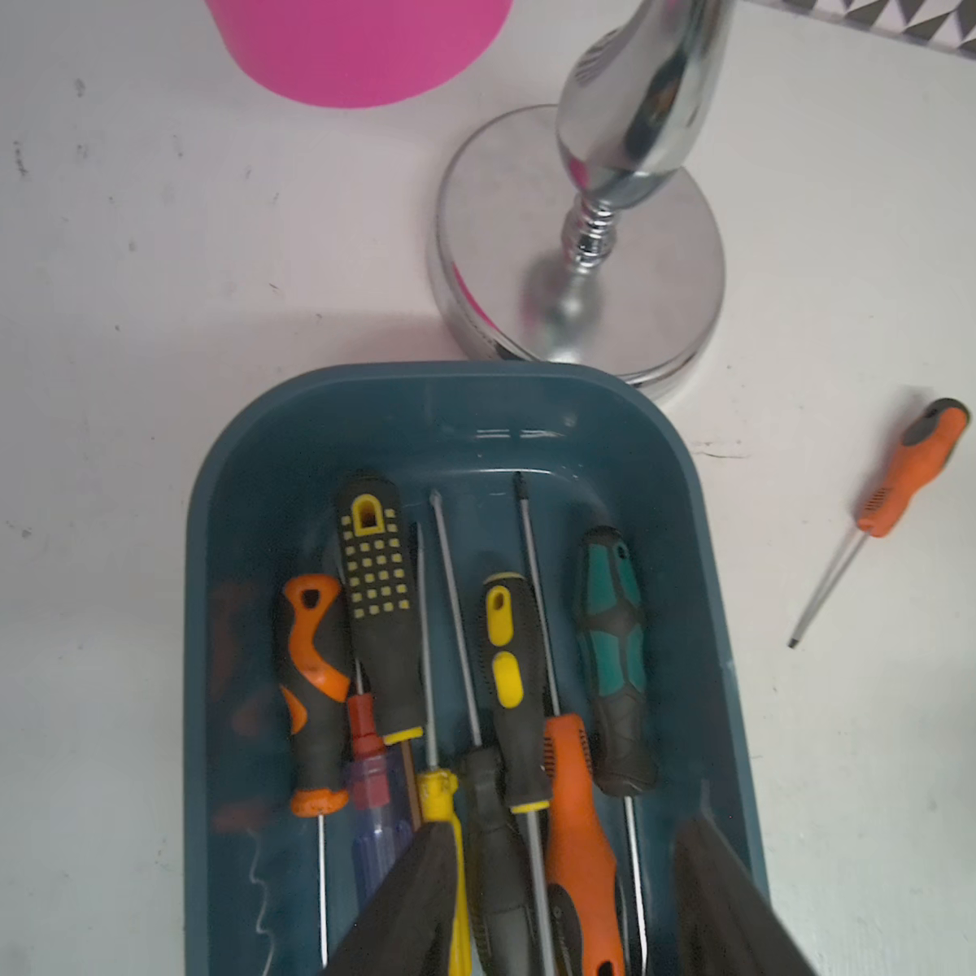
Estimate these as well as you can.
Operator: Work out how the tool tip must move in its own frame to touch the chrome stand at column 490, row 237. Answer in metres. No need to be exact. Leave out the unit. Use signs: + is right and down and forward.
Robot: (-0.02, -0.08, 0.22)
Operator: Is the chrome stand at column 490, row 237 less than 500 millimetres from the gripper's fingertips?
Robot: Yes
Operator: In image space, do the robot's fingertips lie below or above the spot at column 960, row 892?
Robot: Above
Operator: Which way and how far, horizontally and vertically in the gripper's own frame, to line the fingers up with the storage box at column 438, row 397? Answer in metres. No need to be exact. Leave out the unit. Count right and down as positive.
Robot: (-0.03, -0.04)
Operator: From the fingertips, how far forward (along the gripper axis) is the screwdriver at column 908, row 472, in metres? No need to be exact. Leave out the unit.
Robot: 0.20
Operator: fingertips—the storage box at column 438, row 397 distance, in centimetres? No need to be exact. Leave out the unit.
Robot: 14
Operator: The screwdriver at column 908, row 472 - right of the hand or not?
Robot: Yes
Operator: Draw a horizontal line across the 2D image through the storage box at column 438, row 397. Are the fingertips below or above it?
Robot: Below
